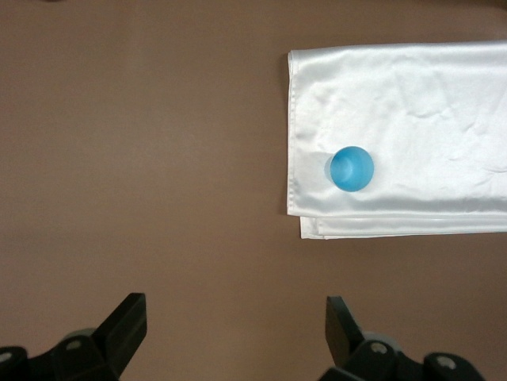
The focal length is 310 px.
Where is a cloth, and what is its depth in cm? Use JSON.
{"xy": [423, 106], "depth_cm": 57.6}
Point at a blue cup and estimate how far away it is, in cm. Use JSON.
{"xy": [352, 168], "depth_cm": 51.4}
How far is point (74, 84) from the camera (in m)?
0.593
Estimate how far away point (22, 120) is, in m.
0.601
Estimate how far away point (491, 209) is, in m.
0.582
